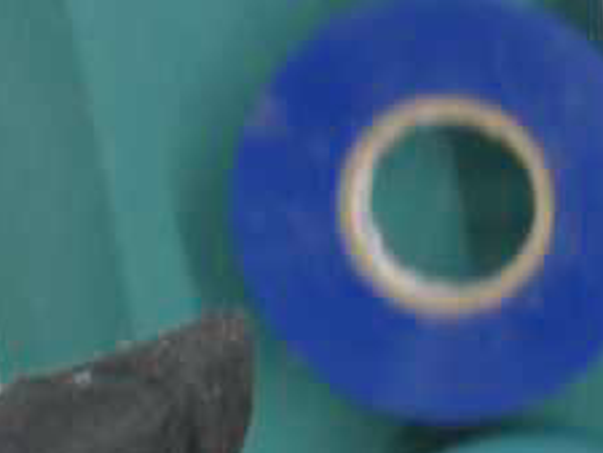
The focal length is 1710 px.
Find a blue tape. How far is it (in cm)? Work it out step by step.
Position in the image: (475, 365)
Edges: (346, 17), (543, 392)
Size in the image = √((543 - 346)² + (392 - 17)²) = 424 px
True size ≈ 7.3 cm
Distance = focal length × true size / size in the image = 1710 × 7.3 / 424 = 29.4 cm
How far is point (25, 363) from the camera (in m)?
0.317
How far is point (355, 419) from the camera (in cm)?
31.6
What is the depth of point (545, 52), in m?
0.290
